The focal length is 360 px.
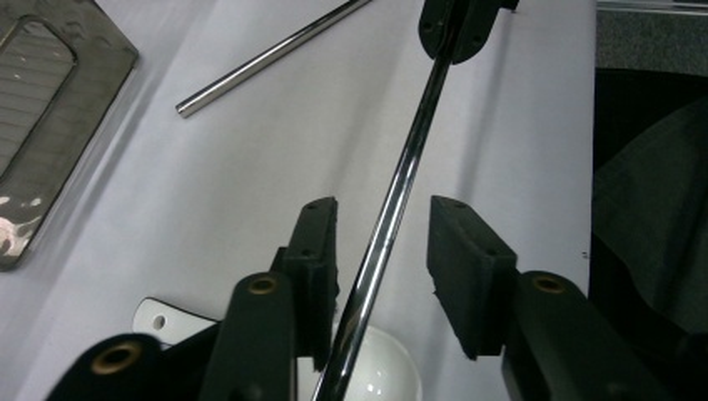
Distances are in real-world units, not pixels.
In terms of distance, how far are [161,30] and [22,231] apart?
14.8 centimetres

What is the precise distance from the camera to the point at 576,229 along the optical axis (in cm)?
16.4

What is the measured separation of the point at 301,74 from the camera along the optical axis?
0.21 metres

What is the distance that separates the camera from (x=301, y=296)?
73mm

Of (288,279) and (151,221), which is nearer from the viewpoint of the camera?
(288,279)

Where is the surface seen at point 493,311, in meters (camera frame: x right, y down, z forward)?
(0.029, 0.023, 0.073)

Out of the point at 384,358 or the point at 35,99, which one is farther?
the point at 35,99

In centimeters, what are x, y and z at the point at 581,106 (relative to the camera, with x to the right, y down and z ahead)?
(12.0, -4.9, 18.7)

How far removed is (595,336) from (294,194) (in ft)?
0.49

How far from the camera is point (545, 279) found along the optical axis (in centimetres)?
7.0

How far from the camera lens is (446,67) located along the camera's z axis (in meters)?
0.12

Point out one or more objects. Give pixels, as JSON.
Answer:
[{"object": "thin shiny metal rod", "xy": [393, 201]}]

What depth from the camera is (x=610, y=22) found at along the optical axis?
0.96 meters

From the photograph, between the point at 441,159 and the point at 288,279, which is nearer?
the point at 288,279

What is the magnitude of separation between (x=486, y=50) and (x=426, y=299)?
0.14 m

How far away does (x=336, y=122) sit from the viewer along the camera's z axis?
200 millimetres

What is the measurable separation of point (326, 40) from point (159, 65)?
109mm

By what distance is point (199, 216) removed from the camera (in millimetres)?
188
